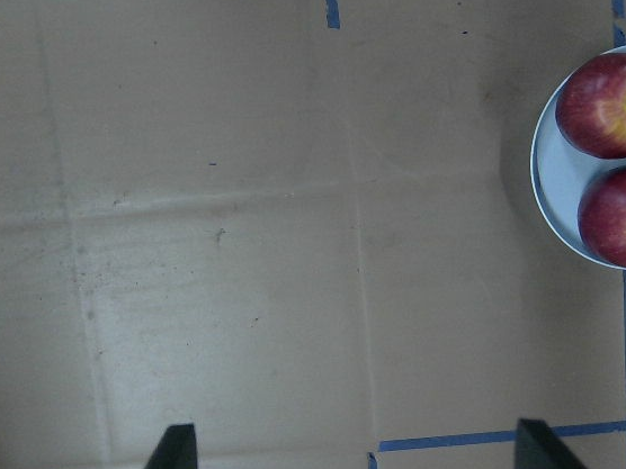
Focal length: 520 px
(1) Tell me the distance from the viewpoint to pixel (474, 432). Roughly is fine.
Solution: That's 47 cm.
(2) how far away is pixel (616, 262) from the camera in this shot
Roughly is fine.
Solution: Maybe 41 cm.
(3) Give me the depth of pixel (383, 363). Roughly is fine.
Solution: I'd say 47 cm.
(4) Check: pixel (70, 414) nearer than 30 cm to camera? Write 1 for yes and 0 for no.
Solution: 0
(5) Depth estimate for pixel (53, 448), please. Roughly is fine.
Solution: The depth is 48 cm.
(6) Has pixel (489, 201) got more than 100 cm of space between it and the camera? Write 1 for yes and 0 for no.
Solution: 0
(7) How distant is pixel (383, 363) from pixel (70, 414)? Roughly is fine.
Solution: They're about 29 cm apart.
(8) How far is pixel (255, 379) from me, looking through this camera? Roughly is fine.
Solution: I'd estimate 47 cm.
